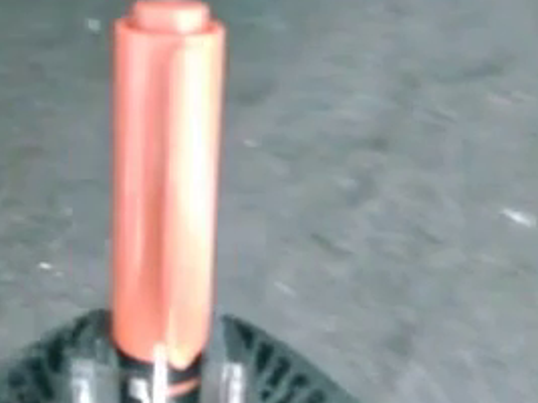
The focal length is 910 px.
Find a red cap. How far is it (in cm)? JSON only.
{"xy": [168, 174], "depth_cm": 11.9}
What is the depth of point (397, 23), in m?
0.171
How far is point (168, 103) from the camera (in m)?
0.116
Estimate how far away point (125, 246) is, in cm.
12.4
